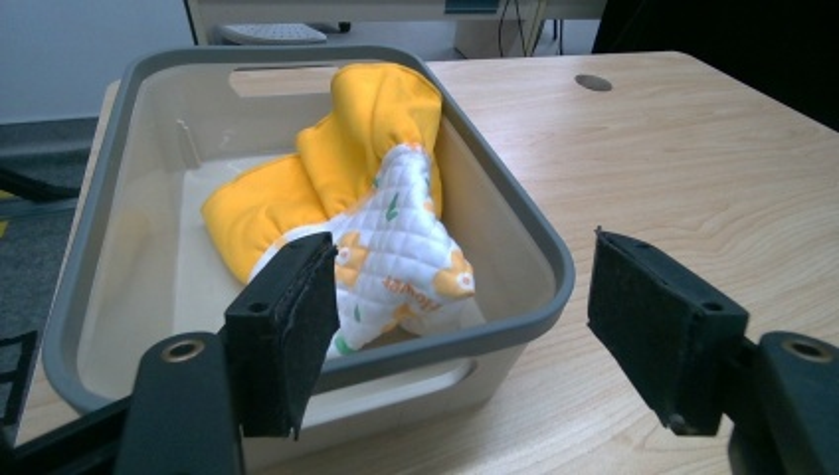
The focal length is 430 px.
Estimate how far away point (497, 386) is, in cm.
21.9
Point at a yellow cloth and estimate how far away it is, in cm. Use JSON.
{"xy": [287, 194], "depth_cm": 27.5}
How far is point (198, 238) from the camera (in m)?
0.286
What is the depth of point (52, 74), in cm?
118.9
